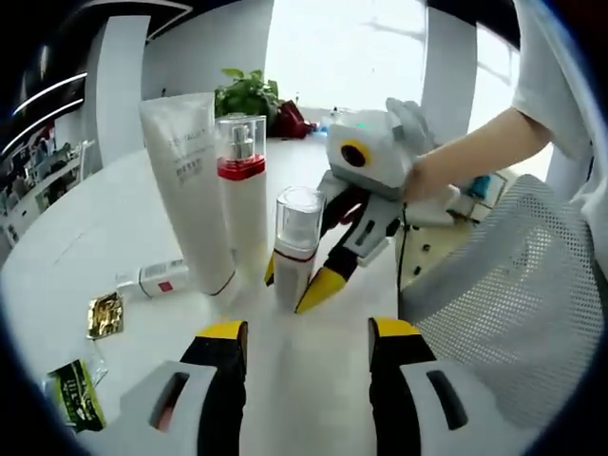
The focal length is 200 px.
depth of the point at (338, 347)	0.160 m.
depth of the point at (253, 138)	0.150 m.
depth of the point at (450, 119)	1.566 m.
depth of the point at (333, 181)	0.200 m.
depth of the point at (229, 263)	0.165 m.
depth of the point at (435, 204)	1.277 m.
